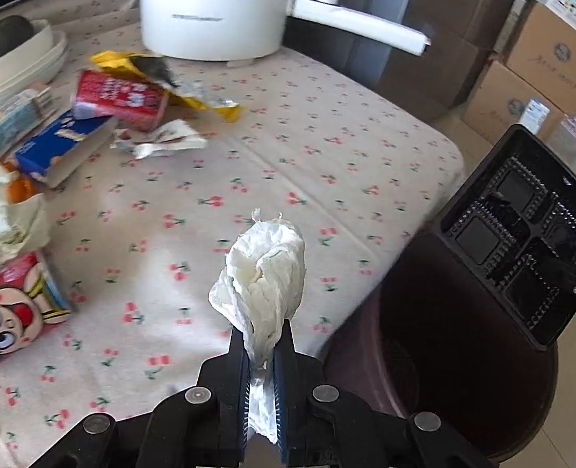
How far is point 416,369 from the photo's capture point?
19.67 inches

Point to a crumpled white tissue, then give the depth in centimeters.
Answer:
(265,271), 12.9 centimeters

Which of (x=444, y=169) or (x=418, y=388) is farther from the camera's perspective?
(x=418, y=388)

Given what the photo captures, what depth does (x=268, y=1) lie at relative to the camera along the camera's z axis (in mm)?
349

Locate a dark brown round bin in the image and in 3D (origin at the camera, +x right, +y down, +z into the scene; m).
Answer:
(445, 367), at (0.253, 0.208, 0.450)

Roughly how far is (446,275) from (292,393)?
37.1 cm

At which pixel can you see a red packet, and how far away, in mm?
(120, 99), 241 mm

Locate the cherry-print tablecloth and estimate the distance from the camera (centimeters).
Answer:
[219,185], 26.1 centimeters

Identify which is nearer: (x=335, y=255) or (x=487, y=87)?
(x=335, y=255)

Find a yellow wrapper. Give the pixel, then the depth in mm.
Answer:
(165, 77), 256 mm

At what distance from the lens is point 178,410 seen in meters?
0.07

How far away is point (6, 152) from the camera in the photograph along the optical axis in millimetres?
250

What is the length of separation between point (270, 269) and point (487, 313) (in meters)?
0.38

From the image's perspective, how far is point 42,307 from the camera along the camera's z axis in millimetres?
147

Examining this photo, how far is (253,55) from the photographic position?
405 mm

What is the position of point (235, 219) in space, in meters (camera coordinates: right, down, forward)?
(-0.039, -0.011, 0.241)

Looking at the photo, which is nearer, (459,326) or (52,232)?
(52,232)

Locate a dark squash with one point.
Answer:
[4, 45]

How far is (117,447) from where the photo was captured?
0.193 feet

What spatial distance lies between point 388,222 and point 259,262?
173mm

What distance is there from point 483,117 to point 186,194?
48.14 inches

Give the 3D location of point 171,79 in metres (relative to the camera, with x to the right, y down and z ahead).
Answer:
(-0.103, -0.141, 0.261)

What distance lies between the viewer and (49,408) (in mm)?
143
